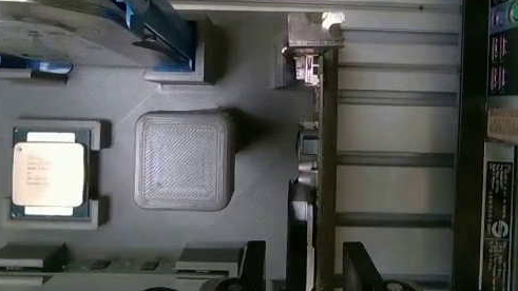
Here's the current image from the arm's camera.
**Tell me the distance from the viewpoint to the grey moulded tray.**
about 26.2 cm

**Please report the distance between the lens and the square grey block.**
about 12.0 cm

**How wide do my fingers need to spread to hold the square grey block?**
about 2.9 cm

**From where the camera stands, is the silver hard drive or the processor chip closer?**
the silver hard drive

